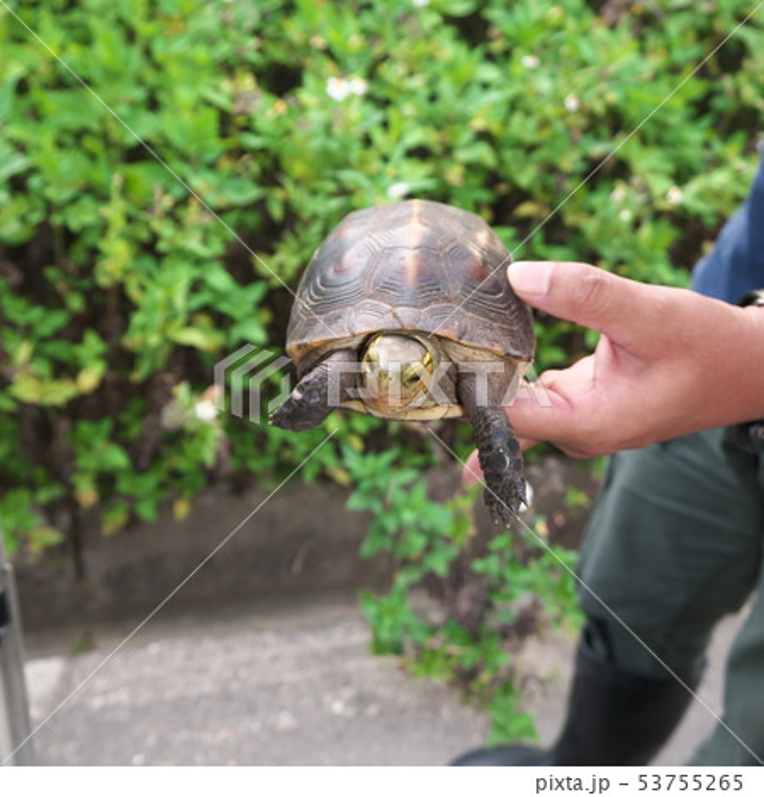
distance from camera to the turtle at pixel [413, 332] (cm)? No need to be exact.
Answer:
50cm.
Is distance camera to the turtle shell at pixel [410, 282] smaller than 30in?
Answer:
Yep.
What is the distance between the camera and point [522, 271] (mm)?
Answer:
487mm.
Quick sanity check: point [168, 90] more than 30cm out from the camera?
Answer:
Yep.
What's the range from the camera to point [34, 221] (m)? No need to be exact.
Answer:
0.75m.
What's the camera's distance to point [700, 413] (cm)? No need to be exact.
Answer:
57cm.
